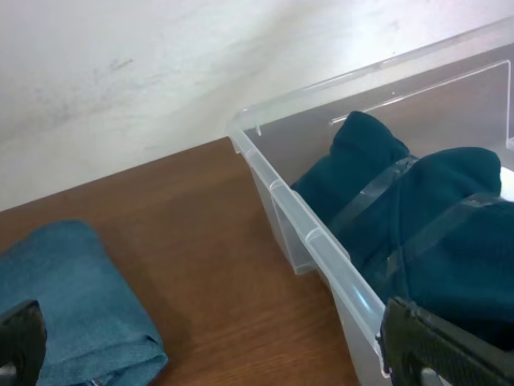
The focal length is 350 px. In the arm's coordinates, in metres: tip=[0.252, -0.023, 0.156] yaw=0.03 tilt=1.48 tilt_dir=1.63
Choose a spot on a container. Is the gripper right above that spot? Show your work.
Container: at (464, 92)
Spot straight below the gripper: below the picture
Error right in the picture ~ 0.229 m
Error up in the picture ~ 0.279 m
Picture right, in the arm's axes = (cos(yaw), sin(yaw)) = (cos(0.03), sin(0.03)) = (1.000, 0.030)
Picture up, in the arm's axes = (-sin(yaw), cos(yaw)) = (-0.030, 1.000)
Move = error right * picture right + error up * picture up = 0.229 * (1.000, 0.030) + 0.279 * (-0.030, 1.000) = (0.221, 0.286) m
New position = tip + move = (0.252, -0.023) + (0.221, 0.286) = (0.473, 0.263) m
Length of the move = sqrt(0.221**2 + 0.286**2) = 0.361 m
Lined up (within 0.02 m)? 0.361 >= 0.02, so no
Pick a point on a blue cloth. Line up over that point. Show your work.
Blue cloth: at (55, 269)
Spot straight below the gripper: below the picture
Error right in the picture ~ -0.192 m
Error up in the picture ~ 0.181 m
Picture right, in the arm's axes = (cos(yaw), sin(yaw)) = (cos(0.03), sin(0.03)) = (1.000, 0.030)
Picture up, in the arm's axes = (-sin(yaw), cos(yaw)) = (-0.030, 1.000)
Move = error right * picture right + error up * picture up = -0.192 * (1.000, 0.030) + 0.181 * (-0.030, 1.000) = (-0.197, 0.175) m
New position = tip + move = (0.252, -0.023) + (-0.197, 0.175) = (0.055, 0.152) m
Length of the move = sqrt((-0.197)**2 + 0.175**2) = 0.264 m
Already lined up (within 0.02 m)? 0.264 >= 0.02, so no
